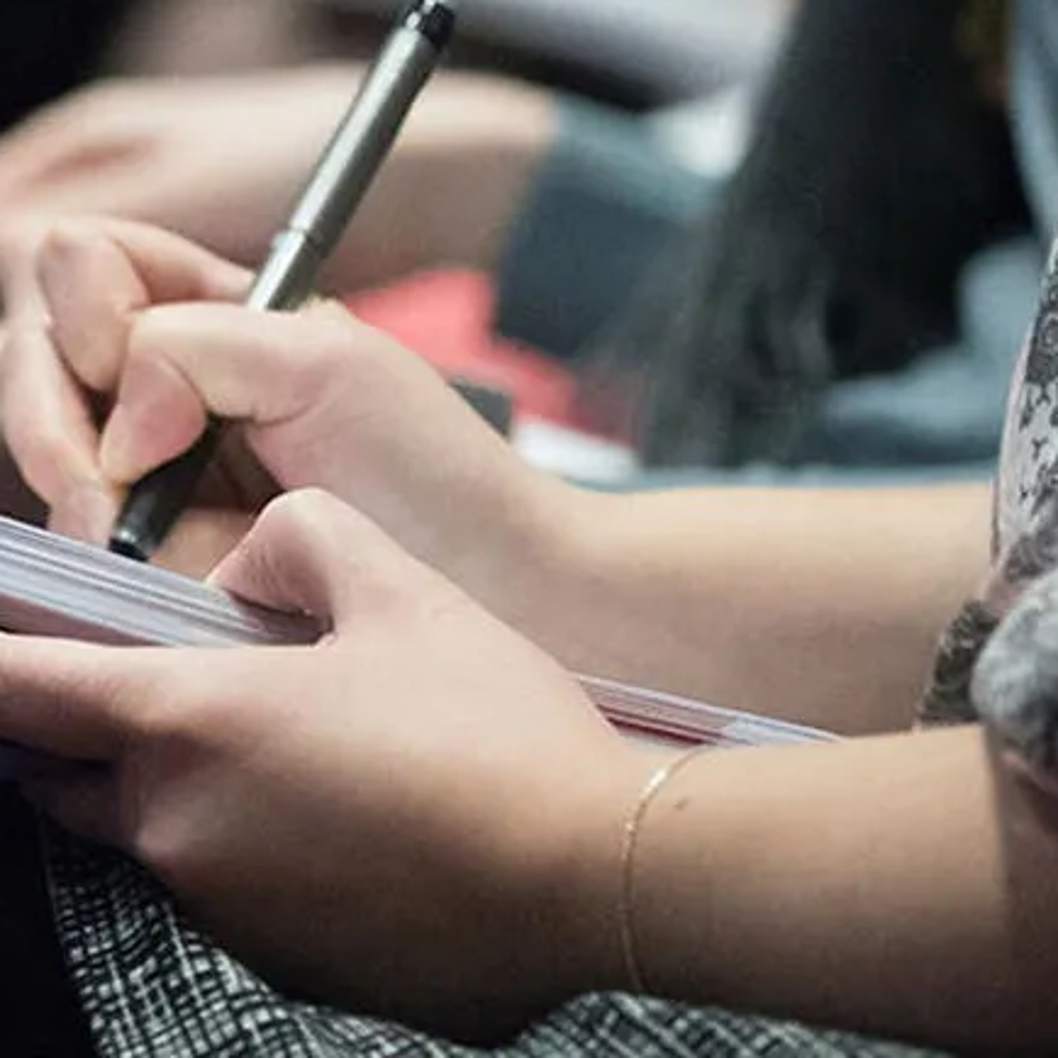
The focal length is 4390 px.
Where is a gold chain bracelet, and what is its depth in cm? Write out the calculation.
Position in the image: (630, 864)
Opposite edges: (625, 988), (676, 754)
Span in the image = sqrt((676 - 625)**2 + (988 - 754)**2) = 239 px
Real span ~ 4.2 cm
Distance = focal length * real span / span in the image = 4390 * 4.2 / 239 = 77.1 cm
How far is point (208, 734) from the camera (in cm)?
77.9
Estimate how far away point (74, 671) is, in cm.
78.8
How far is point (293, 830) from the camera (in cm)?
77.7
